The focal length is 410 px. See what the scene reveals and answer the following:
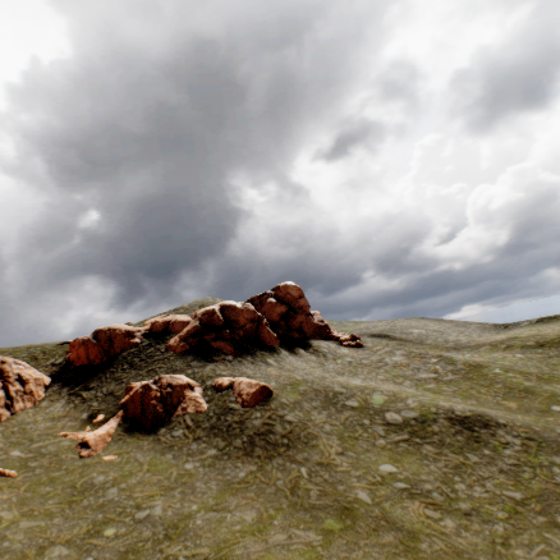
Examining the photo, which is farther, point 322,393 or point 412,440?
point 322,393

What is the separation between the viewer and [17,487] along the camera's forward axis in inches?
918

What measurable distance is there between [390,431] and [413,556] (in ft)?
36.3

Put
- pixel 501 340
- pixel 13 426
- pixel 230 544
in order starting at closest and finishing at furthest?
pixel 230 544 < pixel 13 426 < pixel 501 340

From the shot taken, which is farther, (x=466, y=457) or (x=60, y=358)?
(x=60, y=358)

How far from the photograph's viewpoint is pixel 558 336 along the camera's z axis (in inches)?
2229

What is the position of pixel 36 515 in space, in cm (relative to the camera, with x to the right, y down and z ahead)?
(-1295, 1260, 2105)

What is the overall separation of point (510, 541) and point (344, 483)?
830cm

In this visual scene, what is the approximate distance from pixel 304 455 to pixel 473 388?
20.9 metres

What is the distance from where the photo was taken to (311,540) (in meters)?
20.0

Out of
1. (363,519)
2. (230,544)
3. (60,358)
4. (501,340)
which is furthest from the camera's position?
(501,340)

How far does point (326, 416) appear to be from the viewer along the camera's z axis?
102 feet

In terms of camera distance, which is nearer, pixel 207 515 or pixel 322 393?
pixel 207 515

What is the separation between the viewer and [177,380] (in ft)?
111

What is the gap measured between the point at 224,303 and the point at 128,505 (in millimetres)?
24073

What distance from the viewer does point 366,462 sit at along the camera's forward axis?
26481 mm

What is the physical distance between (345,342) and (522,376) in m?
18.6

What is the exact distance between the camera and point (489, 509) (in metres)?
23.2

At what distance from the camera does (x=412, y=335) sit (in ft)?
244

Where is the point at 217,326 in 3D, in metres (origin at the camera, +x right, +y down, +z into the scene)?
(-6.54, 5.03, 42.11)

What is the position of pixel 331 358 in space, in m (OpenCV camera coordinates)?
(5.68, 9.07, 46.70)

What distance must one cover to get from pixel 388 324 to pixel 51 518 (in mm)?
68562

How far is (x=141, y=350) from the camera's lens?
41.7 meters
